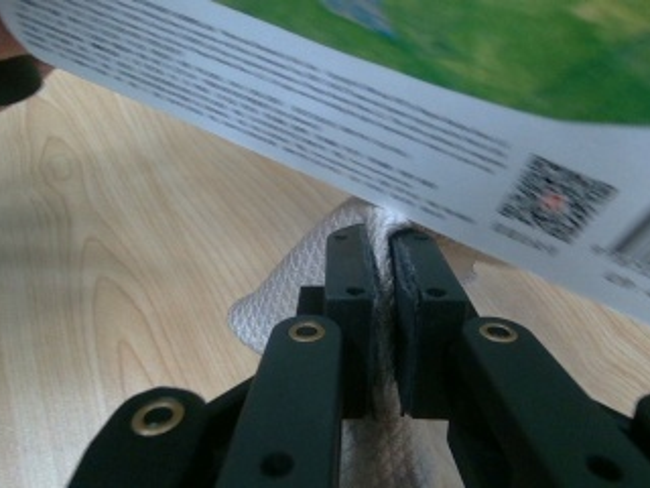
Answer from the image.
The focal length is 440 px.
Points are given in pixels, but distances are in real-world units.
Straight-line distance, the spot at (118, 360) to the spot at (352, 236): 14.0 cm.
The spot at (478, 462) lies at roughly 6.8 cm from the camera.
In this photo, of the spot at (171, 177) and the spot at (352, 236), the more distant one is the spot at (171, 177).
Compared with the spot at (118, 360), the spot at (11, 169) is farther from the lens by 7.4 cm.
